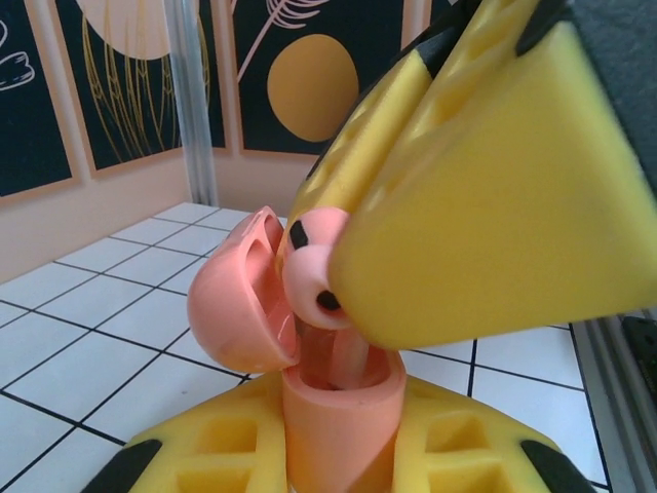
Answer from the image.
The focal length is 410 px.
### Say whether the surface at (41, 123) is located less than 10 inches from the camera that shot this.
No

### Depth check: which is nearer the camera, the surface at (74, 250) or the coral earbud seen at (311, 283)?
Closer: the coral earbud seen at (311, 283)

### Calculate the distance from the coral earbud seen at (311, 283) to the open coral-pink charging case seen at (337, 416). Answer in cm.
About 2.1 centimeters.

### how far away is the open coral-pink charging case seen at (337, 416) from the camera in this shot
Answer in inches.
2.4 inches.

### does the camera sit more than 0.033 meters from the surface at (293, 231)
Yes

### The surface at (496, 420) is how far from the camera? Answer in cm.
That's 6.6 centimeters.

